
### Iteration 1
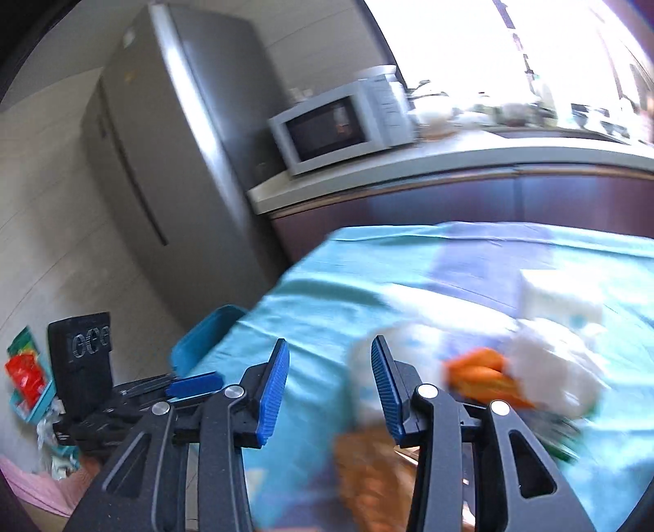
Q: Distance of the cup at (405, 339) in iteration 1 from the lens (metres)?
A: Roughly 0.170 meters.
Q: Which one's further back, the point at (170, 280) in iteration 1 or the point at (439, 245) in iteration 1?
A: The point at (170, 280) in iteration 1.

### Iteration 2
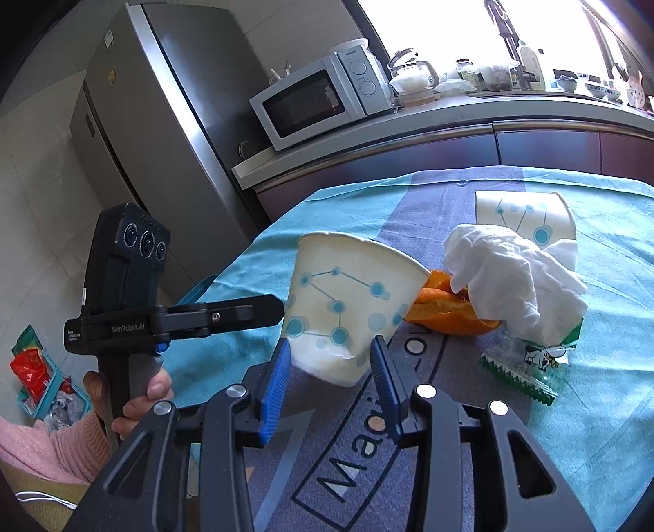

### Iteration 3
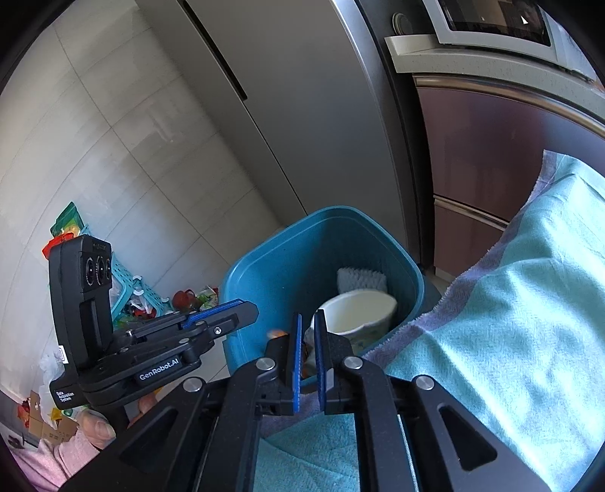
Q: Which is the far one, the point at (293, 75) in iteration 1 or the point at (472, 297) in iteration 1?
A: The point at (293, 75) in iteration 1.
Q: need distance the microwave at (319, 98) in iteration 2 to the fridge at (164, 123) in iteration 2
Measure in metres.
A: Roughly 0.502 meters.
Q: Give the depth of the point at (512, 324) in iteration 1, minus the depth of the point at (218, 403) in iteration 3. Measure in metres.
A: 0.127 meters.
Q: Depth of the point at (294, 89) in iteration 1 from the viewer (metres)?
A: Roughly 0.801 meters.
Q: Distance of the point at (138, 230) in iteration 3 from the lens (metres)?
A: Roughly 0.957 meters.
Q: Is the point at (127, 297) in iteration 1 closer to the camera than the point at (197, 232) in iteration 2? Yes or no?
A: No.
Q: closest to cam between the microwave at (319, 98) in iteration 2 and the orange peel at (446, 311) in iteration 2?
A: The orange peel.
